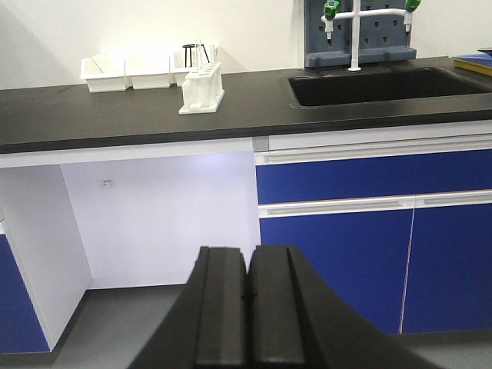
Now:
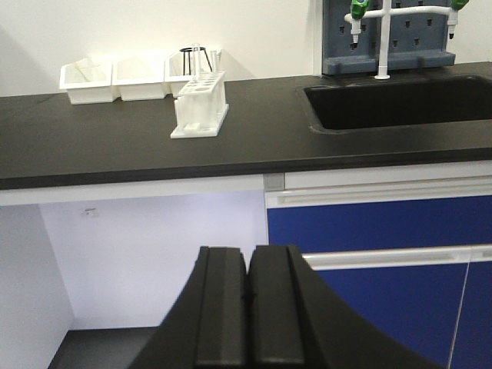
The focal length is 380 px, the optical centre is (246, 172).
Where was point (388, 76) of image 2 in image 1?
[359, 68]
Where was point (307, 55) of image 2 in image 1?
[292, 51]
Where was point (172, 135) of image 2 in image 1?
[180, 112]
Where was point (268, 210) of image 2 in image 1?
[256, 167]
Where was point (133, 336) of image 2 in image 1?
[142, 294]
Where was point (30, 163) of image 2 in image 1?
[69, 132]
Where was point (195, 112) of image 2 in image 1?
[198, 93]
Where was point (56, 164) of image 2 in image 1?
[90, 131]
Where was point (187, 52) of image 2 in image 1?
[189, 48]
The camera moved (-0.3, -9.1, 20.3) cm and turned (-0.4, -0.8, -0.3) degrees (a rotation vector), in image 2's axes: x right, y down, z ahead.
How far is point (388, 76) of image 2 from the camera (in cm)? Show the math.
In image 1: (359, 68)
Lens distortion: small
Without the rotation = (359, 68) rotated by (0.4, 0.8, 0.3) degrees = (366, 65)
Shift in x = 366 - 388 = -22 px
Pixels from centre = 366 - 246 = 120 px
Depth = (focal length × move right - pixels from centre × move ahead) / shift = (380 × (-0.3) - 120 × 20.3) / (-22) = (-114 - 2436) / (-22) = -2550 / (-22) = 115.9 cm
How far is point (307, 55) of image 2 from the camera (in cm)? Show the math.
In image 1: (292, 51)
Lens distortion: small
Without the rotation = (292, 51) rotated by (0.4, 0.8, 0.3) degrees = (298, 48)
Shift in x = 298 - 307 = -9 px, too small to triangulate
Depth ≈ 131.2 cm
